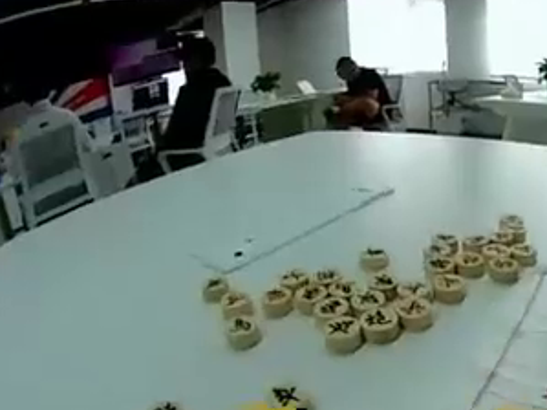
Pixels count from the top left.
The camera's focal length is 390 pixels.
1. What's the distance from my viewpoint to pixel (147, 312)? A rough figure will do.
13 inches
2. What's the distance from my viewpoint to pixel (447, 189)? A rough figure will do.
20 inches
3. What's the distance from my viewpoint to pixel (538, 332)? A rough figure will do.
8 inches
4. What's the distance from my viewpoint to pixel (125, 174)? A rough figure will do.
113 inches
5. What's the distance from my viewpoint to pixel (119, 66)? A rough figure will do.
114 inches
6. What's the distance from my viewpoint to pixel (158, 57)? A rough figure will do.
115 inches
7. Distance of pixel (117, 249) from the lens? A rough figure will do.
20 inches
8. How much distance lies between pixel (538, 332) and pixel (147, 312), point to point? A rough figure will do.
13 inches
